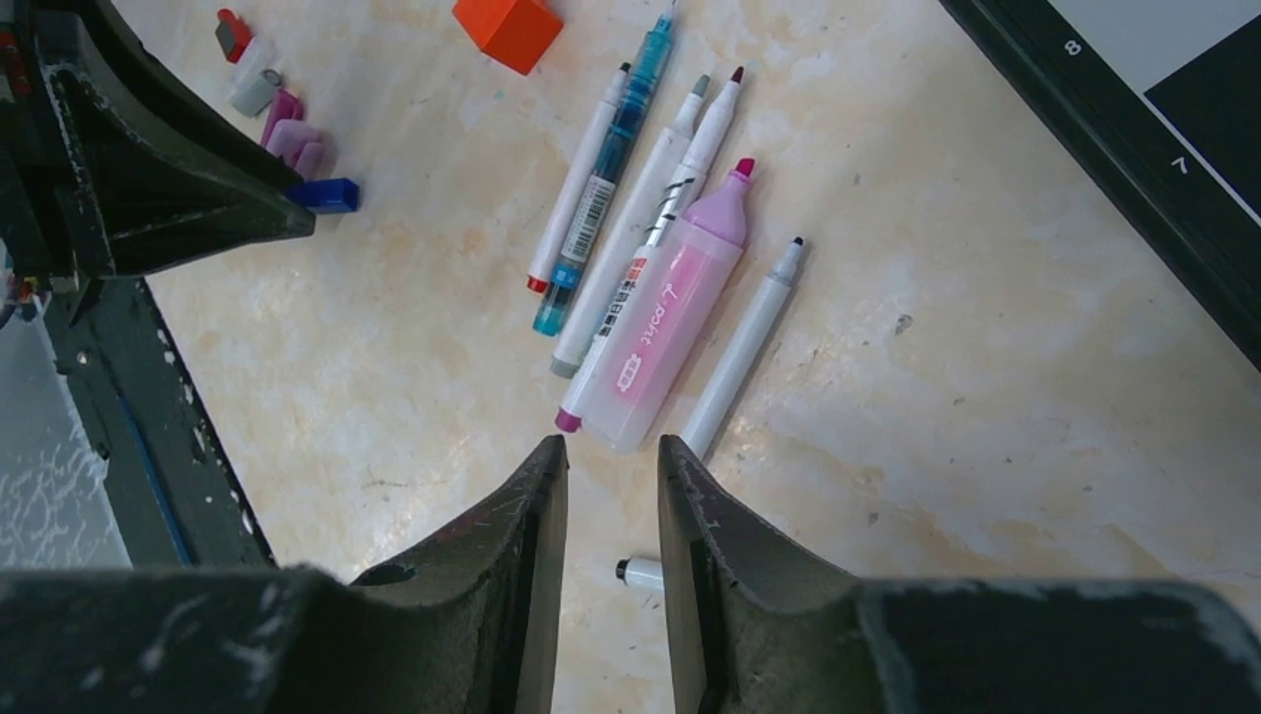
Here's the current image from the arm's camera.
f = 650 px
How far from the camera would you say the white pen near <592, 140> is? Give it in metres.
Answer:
roughly 0.23 m
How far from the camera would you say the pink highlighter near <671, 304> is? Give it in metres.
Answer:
roughly 0.20 m
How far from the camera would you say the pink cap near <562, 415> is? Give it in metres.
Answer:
roughly 0.23 m
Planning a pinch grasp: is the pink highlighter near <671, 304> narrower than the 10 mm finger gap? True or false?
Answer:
false
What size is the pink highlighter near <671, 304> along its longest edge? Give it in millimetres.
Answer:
roughly 100 mm
